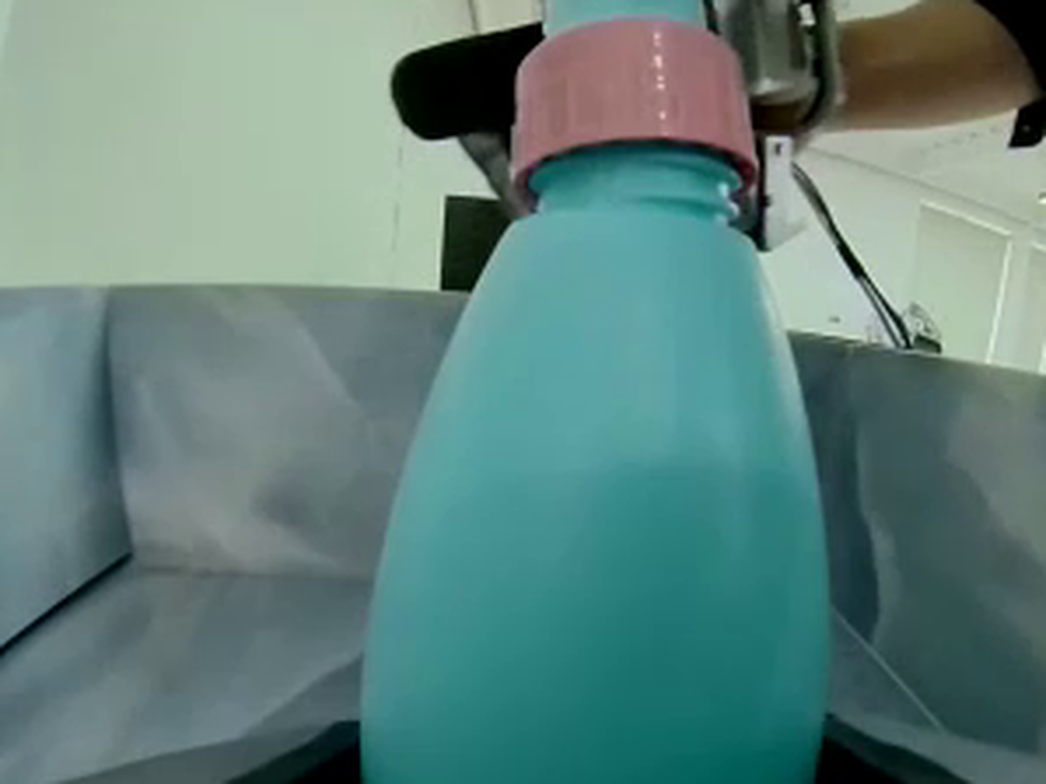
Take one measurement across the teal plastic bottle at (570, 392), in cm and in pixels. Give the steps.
Actual span ≈ 5.1 cm
Edge pixels: (432, 392), (799, 392)
Span in the image = 799 - 432 = 367 px
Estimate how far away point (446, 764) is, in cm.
6.0
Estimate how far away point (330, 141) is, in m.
1.305
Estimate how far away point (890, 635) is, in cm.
19.8
